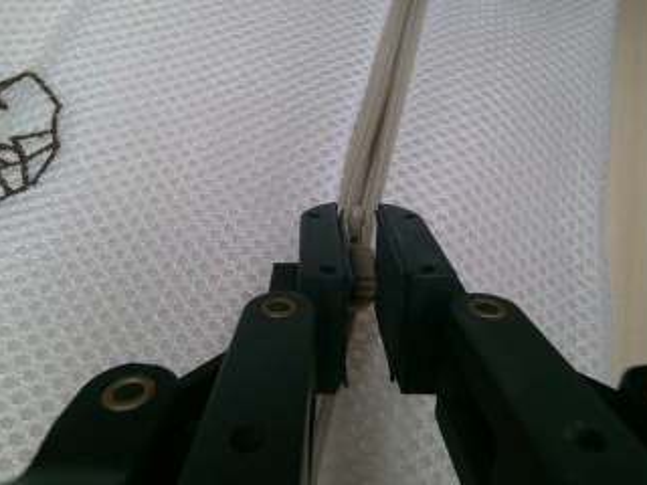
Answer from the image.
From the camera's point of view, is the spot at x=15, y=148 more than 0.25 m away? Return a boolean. False
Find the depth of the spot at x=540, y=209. I'd estimate 0.144 m.
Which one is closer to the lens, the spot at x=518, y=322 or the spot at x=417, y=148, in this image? Closer: the spot at x=518, y=322
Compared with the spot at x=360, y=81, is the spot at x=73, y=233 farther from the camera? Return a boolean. False
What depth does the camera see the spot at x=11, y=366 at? Somewhere near 0.111 m.
